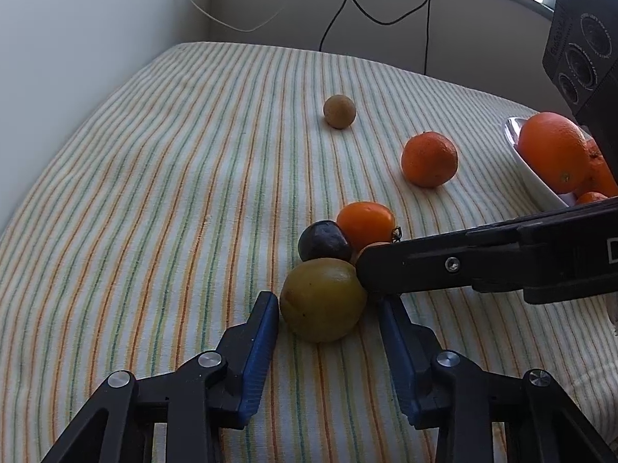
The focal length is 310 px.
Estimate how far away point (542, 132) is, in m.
0.193
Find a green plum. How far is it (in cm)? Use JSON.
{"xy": [323, 300], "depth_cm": 10.2}
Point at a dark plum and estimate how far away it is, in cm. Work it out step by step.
Pixel: (324, 241)
Edges: (298, 240), (346, 240)
Apparent span = 346 - 298 = 48 px
True span ≈ 2.0 cm
Depth = focal length × true span / apparent span = 310 × 2.0 / 48 = 12.9 cm
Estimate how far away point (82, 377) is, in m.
0.078
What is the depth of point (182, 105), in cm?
21.1
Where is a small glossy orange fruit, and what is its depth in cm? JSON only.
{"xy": [366, 224], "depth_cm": 13.9}
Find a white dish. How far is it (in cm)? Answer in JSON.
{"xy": [529, 177], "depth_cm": 18.7}
